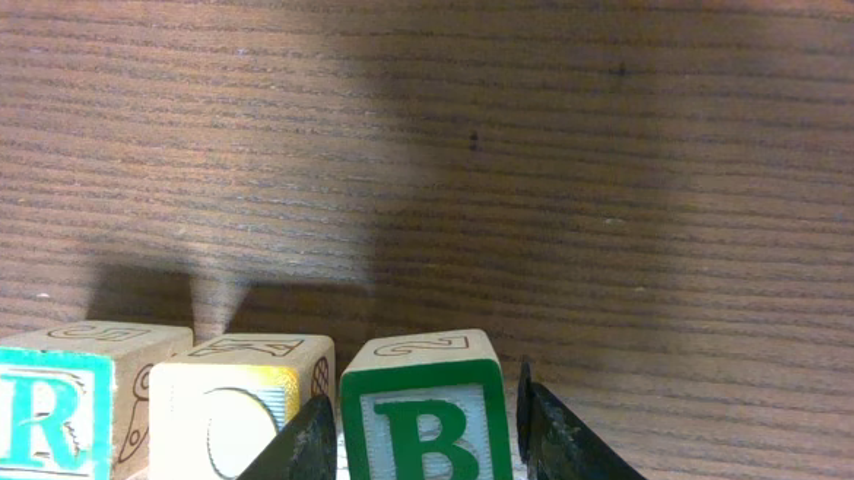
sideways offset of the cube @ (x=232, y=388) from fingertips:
Left by 3.4 centimeters.
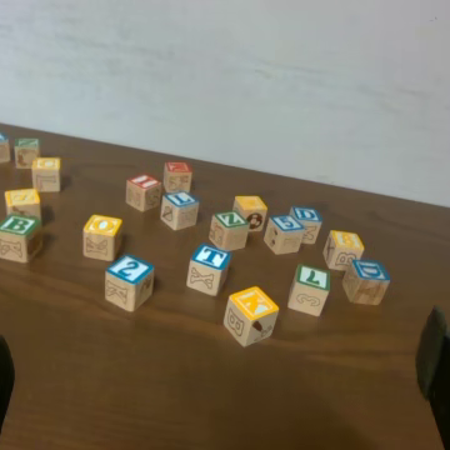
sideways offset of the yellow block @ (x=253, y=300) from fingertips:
Right by 3.1 centimeters.
